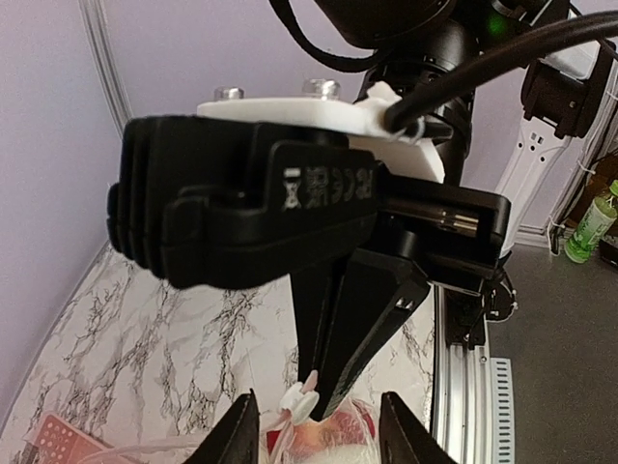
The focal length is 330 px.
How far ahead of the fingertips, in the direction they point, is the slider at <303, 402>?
Looks like 16 mm.

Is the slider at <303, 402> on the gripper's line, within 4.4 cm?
yes

